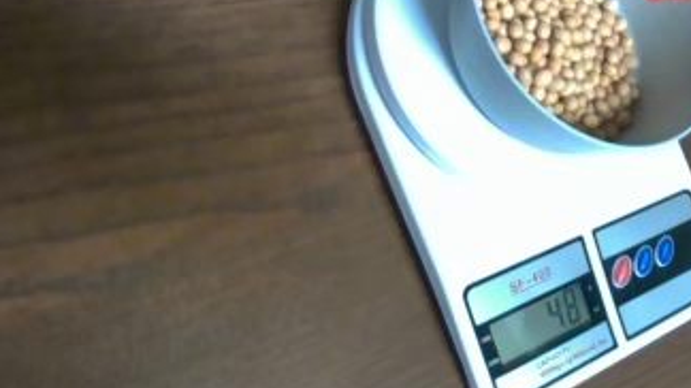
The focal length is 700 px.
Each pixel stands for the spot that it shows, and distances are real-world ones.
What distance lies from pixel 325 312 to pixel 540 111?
0.393 feet

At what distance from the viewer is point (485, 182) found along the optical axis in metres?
0.295

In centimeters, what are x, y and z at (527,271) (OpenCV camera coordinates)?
(8.0, 3.4, 29.5)

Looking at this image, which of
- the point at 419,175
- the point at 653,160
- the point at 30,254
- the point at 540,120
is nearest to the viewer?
the point at 540,120

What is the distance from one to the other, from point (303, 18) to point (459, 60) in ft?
0.259

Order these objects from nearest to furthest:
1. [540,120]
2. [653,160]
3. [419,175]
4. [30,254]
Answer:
[540,120] < [30,254] < [419,175] < [653,160]

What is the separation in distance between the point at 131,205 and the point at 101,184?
1.3 centimetres

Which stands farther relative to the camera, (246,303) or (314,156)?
(314,156)

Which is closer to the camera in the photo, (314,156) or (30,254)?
(30,254)

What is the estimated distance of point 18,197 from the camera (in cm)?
27.3

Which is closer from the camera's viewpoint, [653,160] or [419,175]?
[419,175]

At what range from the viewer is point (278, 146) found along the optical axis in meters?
0.303

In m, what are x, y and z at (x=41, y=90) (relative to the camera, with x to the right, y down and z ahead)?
(-0.110, -0.037, 0.285)

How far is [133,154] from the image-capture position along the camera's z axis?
0.287 meters

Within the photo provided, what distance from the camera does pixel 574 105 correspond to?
29.2 centimetres

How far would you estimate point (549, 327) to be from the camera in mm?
295

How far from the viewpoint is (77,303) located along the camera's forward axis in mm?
268

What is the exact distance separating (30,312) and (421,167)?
15.3 centimetres

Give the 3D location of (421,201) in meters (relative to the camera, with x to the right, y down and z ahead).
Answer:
(0.032, 0.003, 0.289)

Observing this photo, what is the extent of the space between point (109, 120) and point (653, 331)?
10.03 inches

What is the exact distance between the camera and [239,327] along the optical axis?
0.280m

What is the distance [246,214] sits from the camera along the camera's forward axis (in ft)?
0.958
